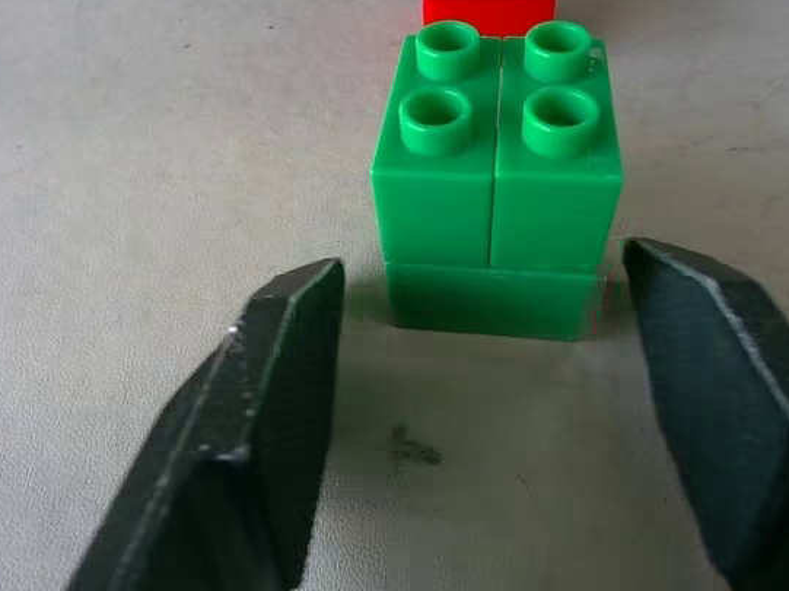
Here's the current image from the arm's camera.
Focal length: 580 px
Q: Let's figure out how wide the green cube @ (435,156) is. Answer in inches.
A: about 0.7 in
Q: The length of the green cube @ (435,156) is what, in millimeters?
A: about 40 mm
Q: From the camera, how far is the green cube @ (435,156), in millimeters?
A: about 80 mm
